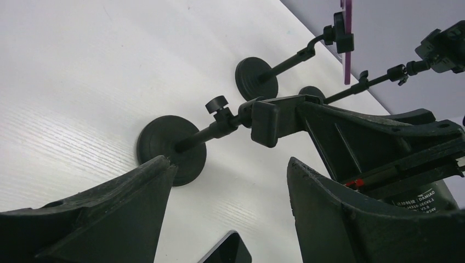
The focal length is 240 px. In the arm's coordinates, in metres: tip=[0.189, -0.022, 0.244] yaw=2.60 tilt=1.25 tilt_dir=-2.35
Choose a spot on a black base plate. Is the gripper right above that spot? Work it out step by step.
Black base plate: pixel (170, 129)
Spot straight below the gripper: (138, 183)
Gap right in the picture ≈ 0.036 m
Gap up in the picture ≈ 0.087 m
Picture right, in the arm's axes = (cos(yaw), sin(yaw)) = (cos(2.60), sin(2.60)) = (-0.857, 0.516)
Picture up, in the arm's axes = (-sin(yaw), cos(yaw)) = (-0.516, -0.857)
Move = gap right × picture right + gap up × picture up = 0.036 × (-0.857, 0.516) + 0.087 × (-0.516, -0.857) = (-0.076, -0.056) m
Target = tip + move = (0.189, -0.022) + (-0.076, -0.056) = (0.113, -0.078) m
Length of the move = √((-0.076)² + (-0.056)²) = 0.094 m
Lined up (within 0.02 m)? 0.094 ≥ 0.02, so no
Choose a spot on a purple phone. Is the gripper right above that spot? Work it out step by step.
Purple phone: pixel (346, 65)
Spot straight below the gripper: (138, 183)
Gap right in the picture ≈ 0.234 m
Gap up in the picture ≈ 0.174 m
Picture right, in the arm's axes = (cos(yaw), sin(yaw)) = (cos(2.60), sin(2.60)) = (-0.857, 0.516)
Picture up, in the arm's axes = (-sin(yaw), cos(yaw)) = (-0.516, -0.857)
Move = gap right × picture right + gap up × picture up = 0.234 × (-0.857, 0.516) + 0.174 × (-0.516, -0.857) = (-0.290, -0.028) m
Target = tip + move = (0.189, -0.022) + (-0.290, -0.028) = (-0.101, -0.050) m
Length of the move = √((-0.290)² + (-0.028)²) = 0.291 m
Lined up (within 0.02 m)? 0.291 ≥ 0.02, so no
